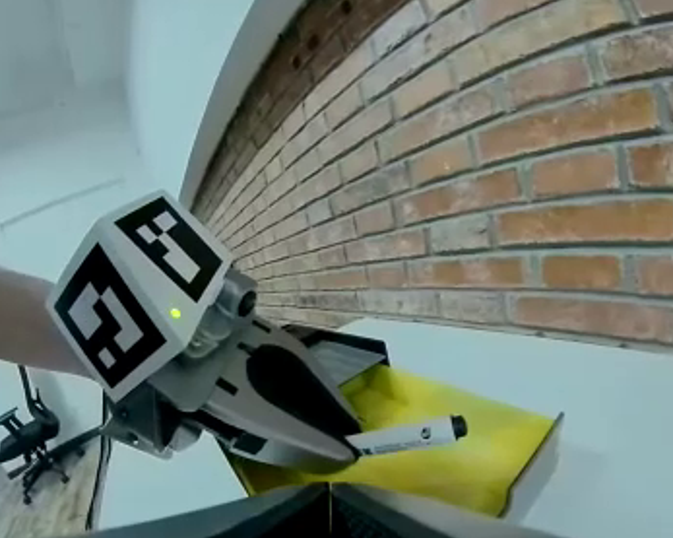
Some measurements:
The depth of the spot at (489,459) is 18.7 cm.
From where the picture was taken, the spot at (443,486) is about 17.6 cm away.
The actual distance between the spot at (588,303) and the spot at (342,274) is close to 53.5 cm.
